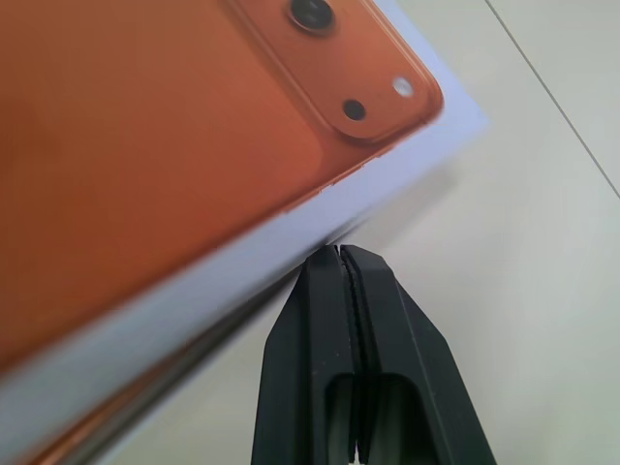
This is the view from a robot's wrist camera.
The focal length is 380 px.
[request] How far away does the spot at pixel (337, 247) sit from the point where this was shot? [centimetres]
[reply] Roughly 7.9 cm.
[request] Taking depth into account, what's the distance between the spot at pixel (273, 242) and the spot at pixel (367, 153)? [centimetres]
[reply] Roughly 3.7 cm.
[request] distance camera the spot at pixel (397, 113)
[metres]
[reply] Roughly 0.109 m.
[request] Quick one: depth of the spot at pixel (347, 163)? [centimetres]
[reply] Roughly 9.7 cm.
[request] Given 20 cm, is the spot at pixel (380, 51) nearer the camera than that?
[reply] Yes.
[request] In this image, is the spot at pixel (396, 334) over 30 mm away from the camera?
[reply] Yes.
